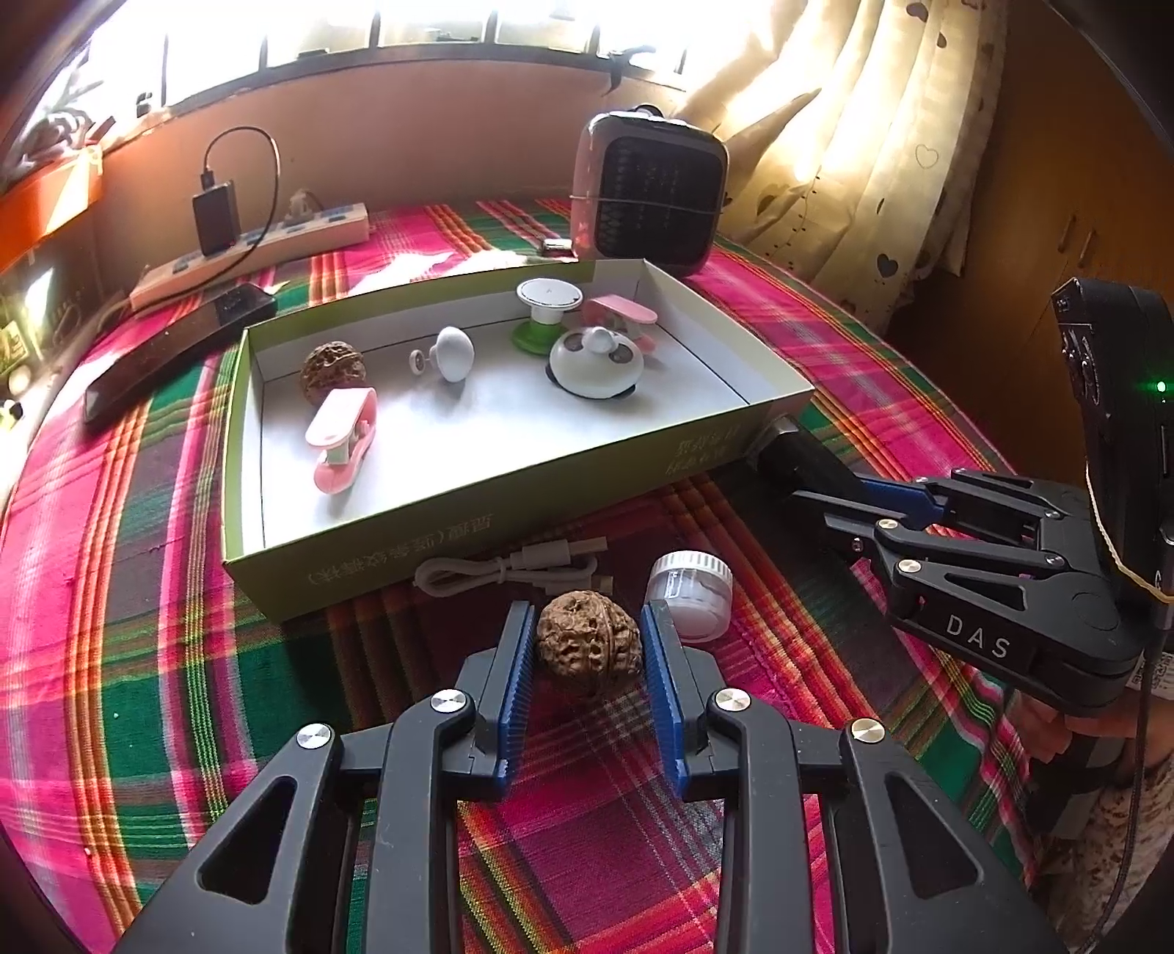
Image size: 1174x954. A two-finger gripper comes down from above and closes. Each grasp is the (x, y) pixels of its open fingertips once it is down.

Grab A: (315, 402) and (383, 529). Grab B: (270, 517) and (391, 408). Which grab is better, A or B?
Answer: A

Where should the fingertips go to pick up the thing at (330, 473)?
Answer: [[301, 451], [394, 448]]

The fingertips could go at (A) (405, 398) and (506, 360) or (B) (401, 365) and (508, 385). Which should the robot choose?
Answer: A

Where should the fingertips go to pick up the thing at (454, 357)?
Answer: [[420, 387], [483, 360]]

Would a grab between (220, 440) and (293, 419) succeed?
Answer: Yes

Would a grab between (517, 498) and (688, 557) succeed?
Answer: No

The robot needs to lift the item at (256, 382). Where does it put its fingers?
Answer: [[211, 449], [304, 437]]

